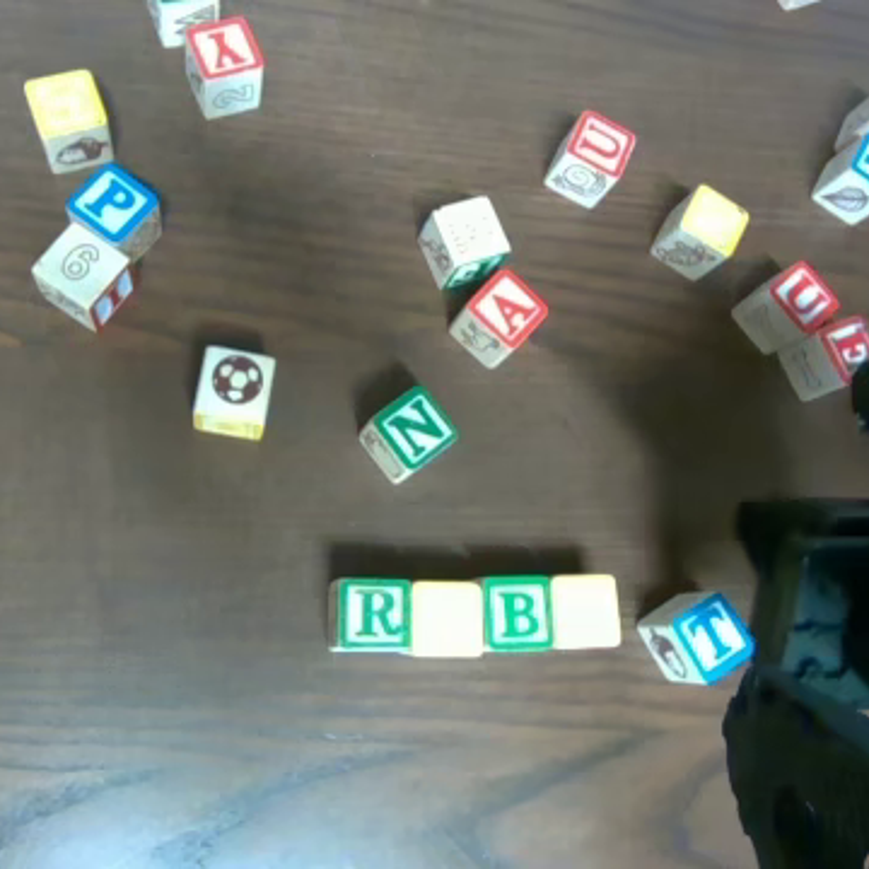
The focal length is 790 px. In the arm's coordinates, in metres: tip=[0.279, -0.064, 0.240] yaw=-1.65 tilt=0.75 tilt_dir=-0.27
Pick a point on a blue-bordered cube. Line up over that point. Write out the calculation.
Blue-bordered cube: at (112, 206)
Where the gripper would land: (231, 671)
Error right in the image ~ -0.062 m
Error up in the image ~ 0.193 m
Image right, in the arm's axes = (cos(yaw), sin(yaw)) = (cos(-1.65), sin(-1.65)) = (-0.079, -0.997)
Image up, in the arm's axes = (-sin(yaw), cos(yaw)) = (0.997, -0.079)
Move = error right * image right + error up * image up = -0.062 * (-0.079, -0.997) + 0.193 * (0.997, -0.079) = (0.197, 0.047) m
New position = tip + move = (0.279, -0.064) + (0.197, 0.047) = (0.476, -0.017) m
Distance to move = sqrt(0.197**2 + 0.047**2) = 0.203 m
Lined up before the move (within 0.02 m)? 0.203 >= 0.02, so no
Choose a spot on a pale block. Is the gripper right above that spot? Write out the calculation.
Pale block: at (445, 602)
Where the gripper would land: (231, 671)
Error right in the image ~ 0.084 m
Error up in the image ~ 0.029 m
Image right, in the arm's axes = (cos(yaw), sin(yaw)) = (cos(-1.65), sin(-1.65)) = (-0.079, -0.997)
Image up, in the arm's axes = (-sin(yaw), cos(yaw)) = (0.997, -0.079)
Move = error right * image right + error up * image up = 0.084 * (-0.079, -0.997) + 0.029 * (0.997, -0.079) = (0.022, -0.086) m
New position = tip + move = (0.279, -0.064) + (0.022, -0.086) = (0.301, -0.150) m
Distance to move = sqrt(0.022**2 + (-0.086)**2) = 0.089 m
Lined up (within 0.02 m)? 0.089 >= 0.02, so no
